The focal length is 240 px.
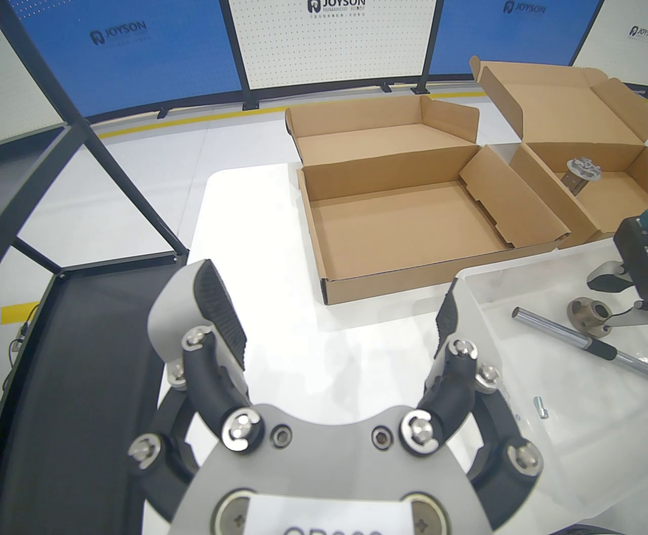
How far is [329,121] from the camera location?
0.495 meters

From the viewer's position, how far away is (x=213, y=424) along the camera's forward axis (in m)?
0.067

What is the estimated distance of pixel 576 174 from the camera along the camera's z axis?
34.9cm

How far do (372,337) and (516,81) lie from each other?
56.3 centimetres

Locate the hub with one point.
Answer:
(593, 311)

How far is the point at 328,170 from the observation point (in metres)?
0.390

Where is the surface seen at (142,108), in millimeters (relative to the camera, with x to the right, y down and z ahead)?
(-1200, -1083, 1553)

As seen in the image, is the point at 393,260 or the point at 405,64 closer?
the point at 393,260

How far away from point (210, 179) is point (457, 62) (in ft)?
7.073

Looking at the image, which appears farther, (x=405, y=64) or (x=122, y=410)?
(x=405, y=64)

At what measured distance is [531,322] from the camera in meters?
0.293

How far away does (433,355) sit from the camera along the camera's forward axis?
0.279 metres

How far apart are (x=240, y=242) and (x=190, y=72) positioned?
1743 mm

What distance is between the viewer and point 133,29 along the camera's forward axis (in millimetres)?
1225

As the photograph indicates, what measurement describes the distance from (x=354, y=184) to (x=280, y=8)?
5.195ft

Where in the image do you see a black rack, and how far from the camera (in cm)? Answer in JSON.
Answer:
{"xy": [76, 354], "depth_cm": 42.6}

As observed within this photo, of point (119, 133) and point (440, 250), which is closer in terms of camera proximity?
point (440, 250)

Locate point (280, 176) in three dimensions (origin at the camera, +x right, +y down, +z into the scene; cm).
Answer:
(-7.6, -18.1, 47.6)

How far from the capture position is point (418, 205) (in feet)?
1.400
